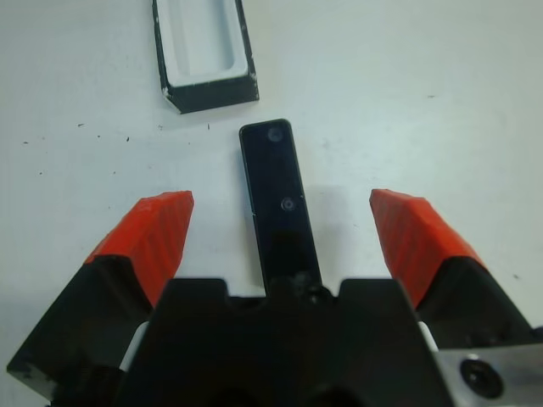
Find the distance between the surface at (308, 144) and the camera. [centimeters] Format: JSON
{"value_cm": 14.5}
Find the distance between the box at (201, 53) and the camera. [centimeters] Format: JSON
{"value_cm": 14.8}
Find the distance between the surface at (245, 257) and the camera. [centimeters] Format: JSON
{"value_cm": 13.8}
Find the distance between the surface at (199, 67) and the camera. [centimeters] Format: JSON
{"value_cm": 14.7}
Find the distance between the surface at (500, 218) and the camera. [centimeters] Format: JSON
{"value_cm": 13.6}
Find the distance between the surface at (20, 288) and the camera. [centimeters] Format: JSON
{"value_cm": 13.6}
